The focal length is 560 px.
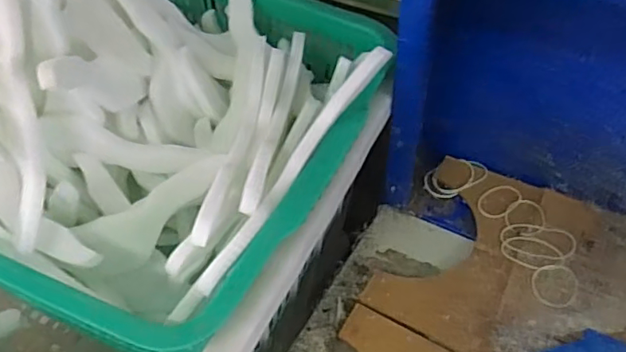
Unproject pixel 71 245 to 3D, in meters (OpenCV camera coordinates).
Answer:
(-0.206, 0.059, 0.476)

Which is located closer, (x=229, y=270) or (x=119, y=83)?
(x=229, y=270)

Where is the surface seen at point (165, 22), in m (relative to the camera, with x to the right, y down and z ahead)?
(-0.158, -0.164, 0.595)

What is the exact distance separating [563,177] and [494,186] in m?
0.077

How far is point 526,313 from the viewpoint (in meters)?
0.559

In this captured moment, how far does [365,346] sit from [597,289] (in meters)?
0.252

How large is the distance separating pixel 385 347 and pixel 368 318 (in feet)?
0.115

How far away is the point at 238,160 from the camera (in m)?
0.497

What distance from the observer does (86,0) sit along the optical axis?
1.734ft

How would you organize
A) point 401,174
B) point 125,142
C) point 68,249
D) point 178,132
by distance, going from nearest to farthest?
point 68,249 < point 125,142 < point 178,132 < point 401,174

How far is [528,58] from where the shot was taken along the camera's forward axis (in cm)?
58.5

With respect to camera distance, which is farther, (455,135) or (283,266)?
(455,135)

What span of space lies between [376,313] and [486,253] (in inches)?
5.69

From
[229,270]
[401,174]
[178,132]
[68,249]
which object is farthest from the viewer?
[401,174]

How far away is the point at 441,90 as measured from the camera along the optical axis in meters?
0.648

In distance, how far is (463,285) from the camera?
58.8cm

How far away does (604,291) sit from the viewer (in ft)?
1.898

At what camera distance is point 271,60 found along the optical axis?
560mm

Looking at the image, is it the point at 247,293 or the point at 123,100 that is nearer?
the point at 247,293

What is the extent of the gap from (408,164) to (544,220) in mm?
167

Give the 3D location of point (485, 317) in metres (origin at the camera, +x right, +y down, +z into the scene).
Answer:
(0.173, 0.142, 0.559)

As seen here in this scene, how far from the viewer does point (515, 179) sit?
2.220 ft

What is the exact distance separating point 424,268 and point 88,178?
1.182ft
